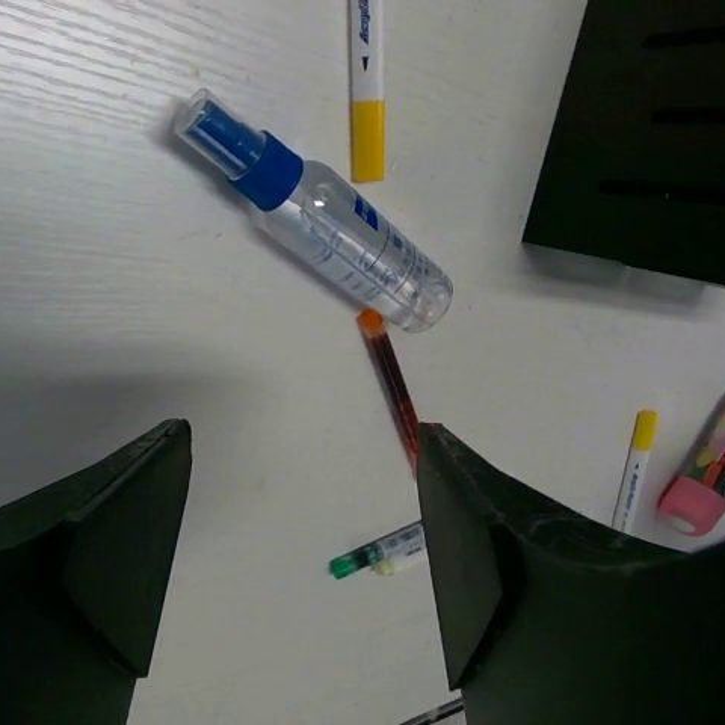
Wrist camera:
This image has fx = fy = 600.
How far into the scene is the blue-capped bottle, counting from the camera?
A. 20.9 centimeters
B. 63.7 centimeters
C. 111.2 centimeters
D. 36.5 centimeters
A

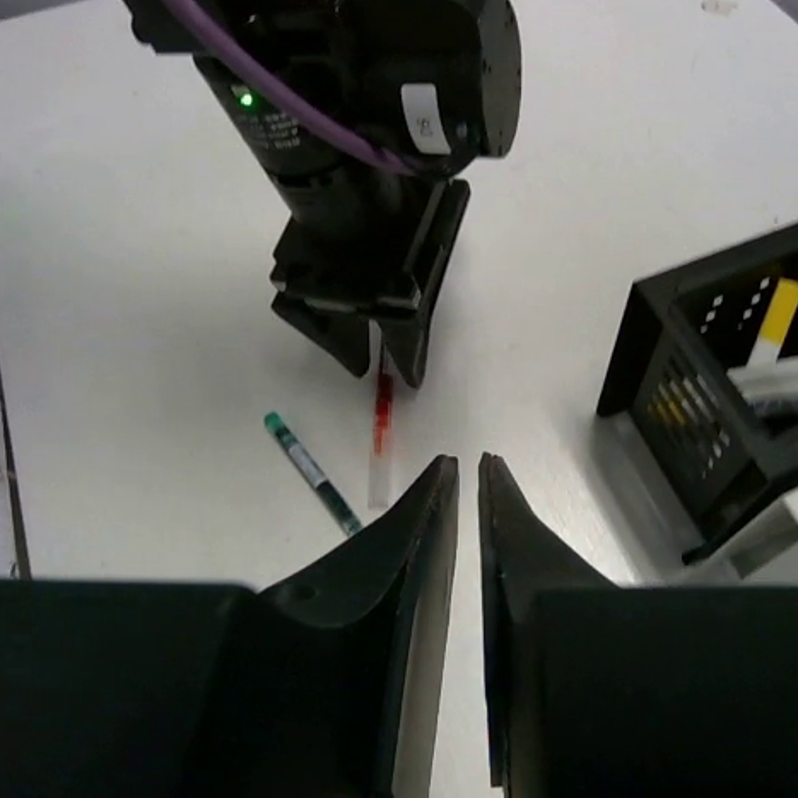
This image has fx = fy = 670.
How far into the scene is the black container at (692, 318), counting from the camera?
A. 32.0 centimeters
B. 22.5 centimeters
A

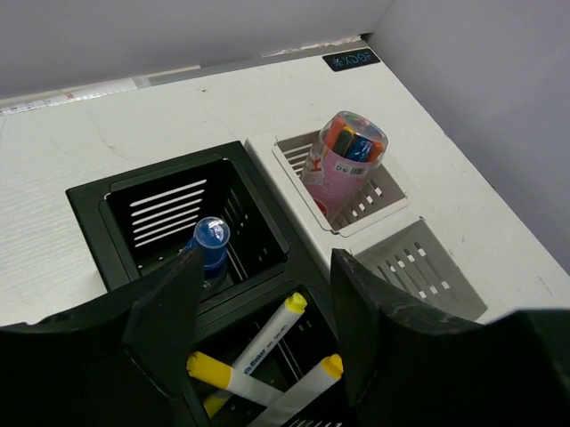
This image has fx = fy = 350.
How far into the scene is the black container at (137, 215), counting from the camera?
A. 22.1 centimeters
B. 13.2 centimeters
A

